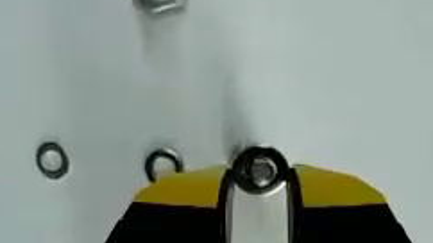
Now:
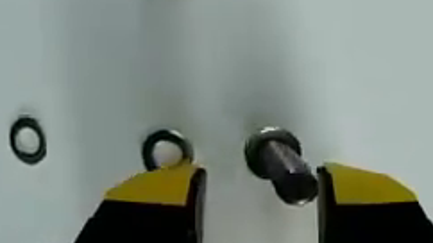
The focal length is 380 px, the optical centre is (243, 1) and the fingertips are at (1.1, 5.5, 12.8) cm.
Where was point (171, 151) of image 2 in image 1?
[167, 166]
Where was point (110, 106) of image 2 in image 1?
[115, 132]
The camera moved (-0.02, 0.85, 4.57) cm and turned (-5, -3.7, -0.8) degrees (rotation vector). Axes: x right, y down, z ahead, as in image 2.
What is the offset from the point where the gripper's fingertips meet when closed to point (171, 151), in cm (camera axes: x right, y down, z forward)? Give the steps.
Match in image 1: (167, 166)
Lens distortion: too large to triangulate
Estimated depth ≈ 13.1 cm
Right of the camera ≈ -2.7 cm
Down from the camera ≈ 5.5 cm
Offset = (right, down, depth) − fingertips = (-2.7, 5.5, 13.1) − (1.1, 5.5, 12.8) = (-3.8, 0.0, 0.3) cm
Between the fingers? maybe
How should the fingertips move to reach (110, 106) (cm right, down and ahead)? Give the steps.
Match in image 1: (115, 132)
Lens distortion: too large to triangulate
Estimated depth ≈ 13.5 cm
Right of the camera ≈ -5.1 cm
Down from the camera ≈ 4.0 cm
Offset = (right, down, depth) − fingertips = (-5.1, 4.0, 13.5) − (1.1, 5.5, 12.8) = (-6.2, -1.5, 0.7) cm
Between the fingers? no
